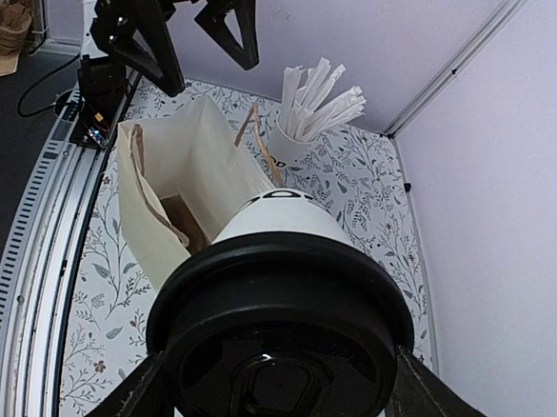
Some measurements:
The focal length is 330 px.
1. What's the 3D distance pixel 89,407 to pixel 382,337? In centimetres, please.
47.4cm.
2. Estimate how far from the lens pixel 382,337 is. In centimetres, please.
7.6cm.
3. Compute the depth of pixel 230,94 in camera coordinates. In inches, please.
28.9in.
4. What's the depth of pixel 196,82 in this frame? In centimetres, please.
71.3cm.
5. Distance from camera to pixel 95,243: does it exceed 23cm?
Yes.
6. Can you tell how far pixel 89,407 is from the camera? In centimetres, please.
34.9cm.
